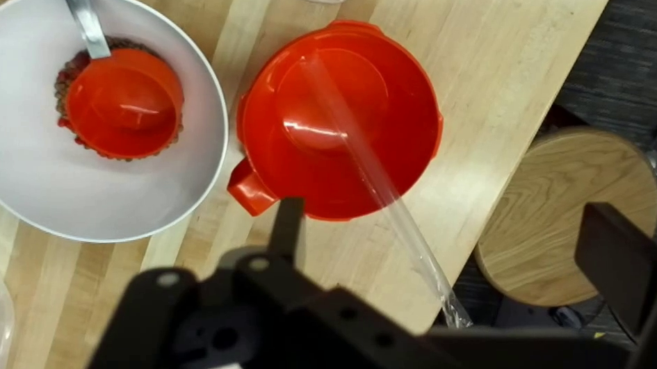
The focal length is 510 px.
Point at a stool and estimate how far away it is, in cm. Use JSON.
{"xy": [585, 167], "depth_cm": 82.7}
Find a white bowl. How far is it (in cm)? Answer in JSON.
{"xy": [96, 199], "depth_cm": 39.0}
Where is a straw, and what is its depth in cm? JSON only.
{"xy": [331, 99], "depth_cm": 41.2}
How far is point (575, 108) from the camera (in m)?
1.48
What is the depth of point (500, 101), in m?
0.45
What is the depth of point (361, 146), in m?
0.41
